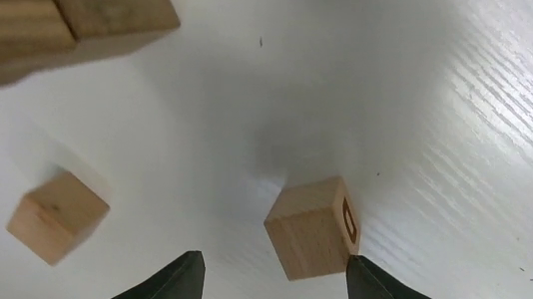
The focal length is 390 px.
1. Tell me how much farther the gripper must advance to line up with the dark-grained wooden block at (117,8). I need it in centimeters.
about 4.7 centimeters
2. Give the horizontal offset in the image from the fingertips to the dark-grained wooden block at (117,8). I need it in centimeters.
4.8 centimeters to the left
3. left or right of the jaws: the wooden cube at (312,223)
right
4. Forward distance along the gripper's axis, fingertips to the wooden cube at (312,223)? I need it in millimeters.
about 12 millimeters
